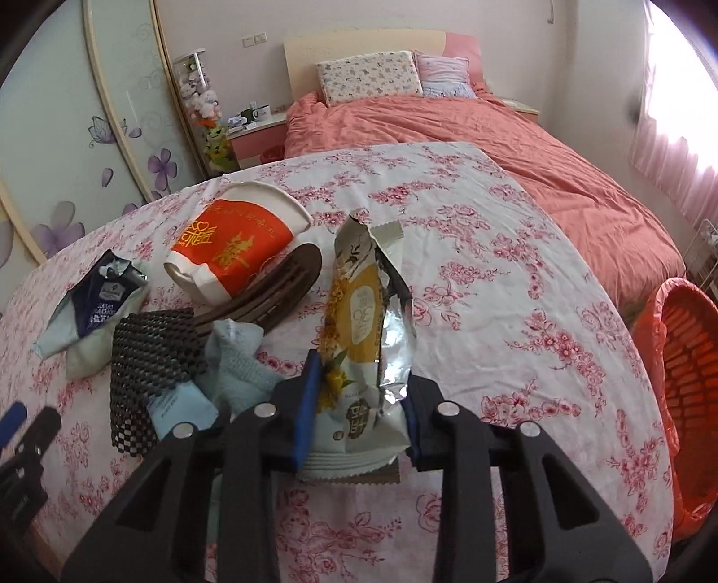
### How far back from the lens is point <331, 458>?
7.8 centimetres

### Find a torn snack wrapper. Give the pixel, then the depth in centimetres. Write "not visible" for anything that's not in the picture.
<359, 323>, 10.9 centimetres

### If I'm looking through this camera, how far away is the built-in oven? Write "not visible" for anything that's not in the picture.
not visible

